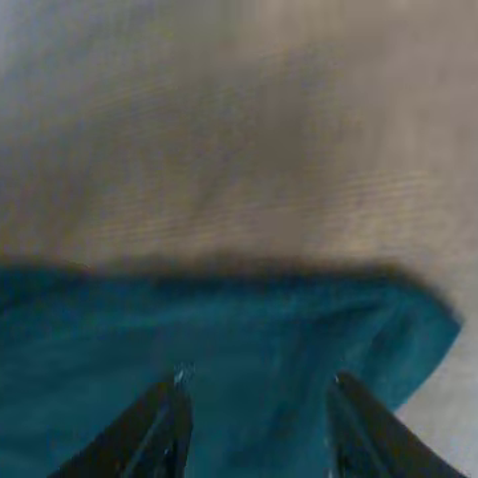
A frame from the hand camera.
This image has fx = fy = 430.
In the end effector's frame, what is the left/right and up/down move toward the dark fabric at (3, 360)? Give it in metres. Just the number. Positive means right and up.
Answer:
(-0.153, -0.103)
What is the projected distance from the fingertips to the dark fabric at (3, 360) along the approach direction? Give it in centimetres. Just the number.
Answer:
13.1
